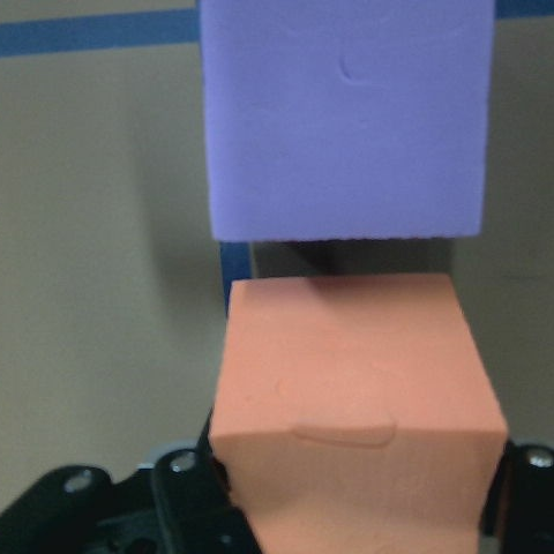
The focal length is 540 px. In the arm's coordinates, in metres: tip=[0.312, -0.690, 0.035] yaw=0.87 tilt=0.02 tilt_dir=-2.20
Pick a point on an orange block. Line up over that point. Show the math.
Orange block: at (356, 392)
Spot straight below the gripper: (346, 406)
Error right in the image ≈ 0.001 m
Error up in the image ≈ 0.020 m
Image right, in the arm's axes = (cos(yaw), sin(yaw)) = (cos(0.87), sin(0.87)) = (0.645, 0.764)
Image up, in the arm's axes = (-sin(yaw), cos(yaw)) = (-0.764, 0.645)
Move = error right × image right + error up × image up = 0.001 × (0.645, 0.764) + 0.020 × (-0.764, 0.645) = (-0.015, 0.014) m
New position = tip + move = (0.312, -0.690) + (-0.015, 0.014) = (0.297, -0.676) m
Length of the move = √((-0.015)² + 0.014²) = 0.021 m
Lined up to begin with (within 0.02 m)? 0.021 ≥ 0.02, so no
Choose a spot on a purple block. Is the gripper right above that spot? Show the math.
Purple block: at (351, 114)
Spot straight below the gripper: (346, 406)
Error right in the image ≈ 0.000 m
Error up in the image ≈ 0.080 m
Image right, in the arm's axes = (cos(yaw), sin(yaw)) = (cos(0.87), sin(0.87)) = (0.645, 0.764)
Image up, in the arm's axes = (-sin(yaw), cos(yaw)) = (-0.764, 0.645)
Move = error right × image right + error up × image up = 0.000 × (0.645, 0.764) + 0.080 × (-0.764, 0.645) = (-0.061, 0.052) m
New position = tip + move = (0.312, -0.690) + (-0.061, 0.052) = (0.251, -0.638) m
Length of the move = √((-0.061)² + 0.052²) = 0.080 m
Lined up (within 0.02 m)? 0.080 ≥ 0.02, so no
